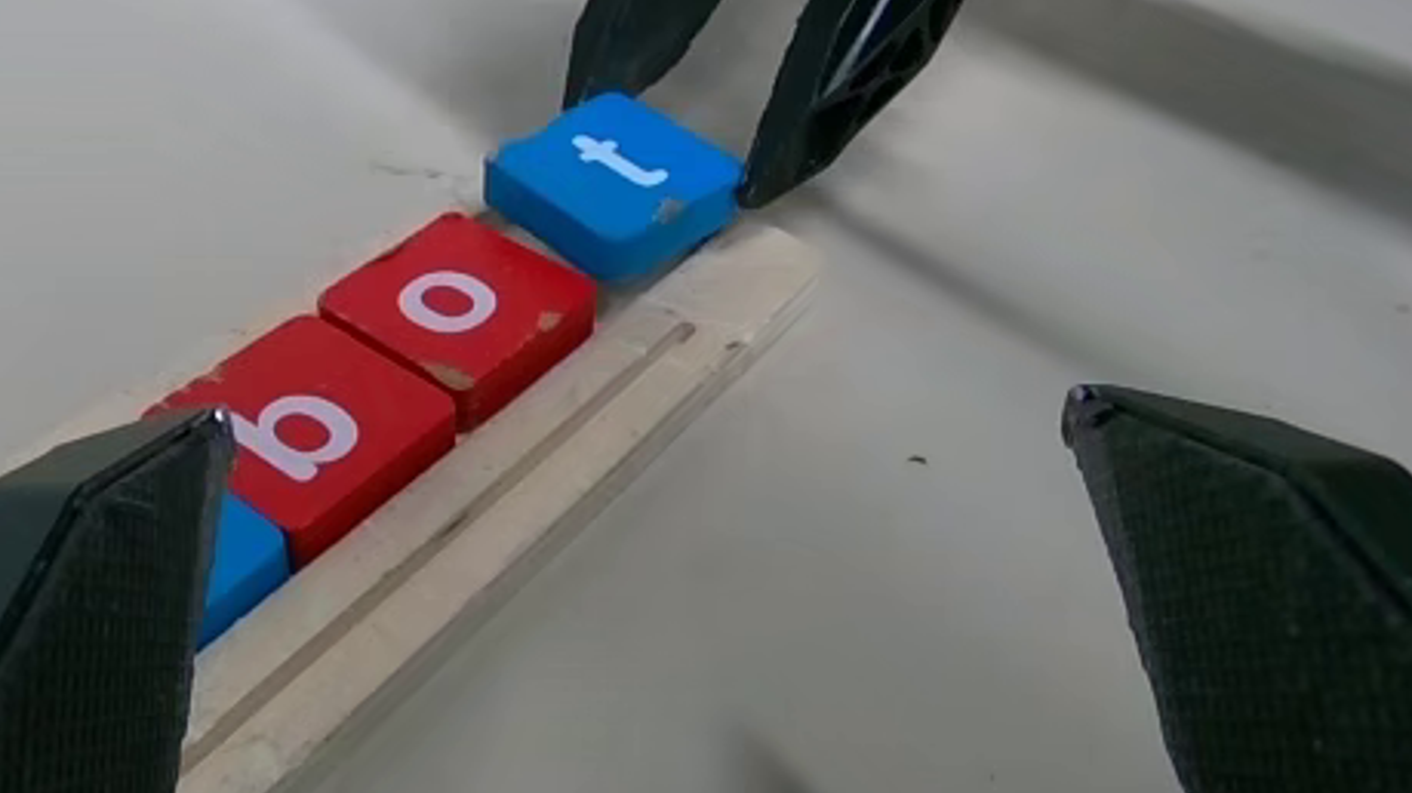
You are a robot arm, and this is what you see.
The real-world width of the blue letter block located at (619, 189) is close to 1.3 inches.
